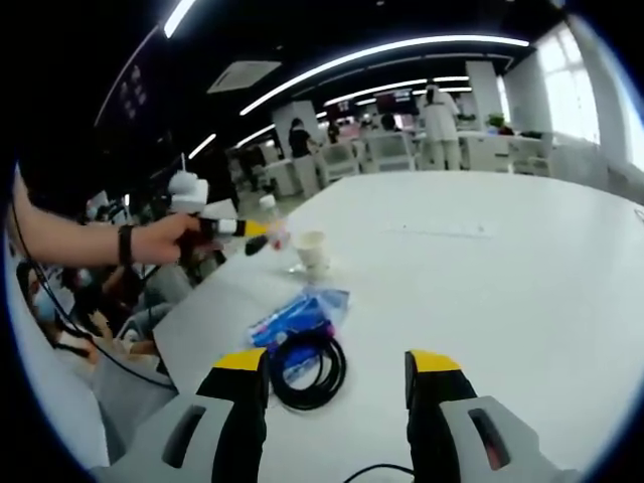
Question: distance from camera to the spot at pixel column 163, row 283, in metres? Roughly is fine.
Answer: 1.23 m

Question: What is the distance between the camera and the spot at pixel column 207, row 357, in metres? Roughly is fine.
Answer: 0.31 m

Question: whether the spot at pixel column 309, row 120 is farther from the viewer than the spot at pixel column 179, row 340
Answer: Yes

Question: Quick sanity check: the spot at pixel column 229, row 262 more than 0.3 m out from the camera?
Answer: Yes

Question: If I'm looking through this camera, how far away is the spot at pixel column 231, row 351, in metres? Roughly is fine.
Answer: 0.32 m

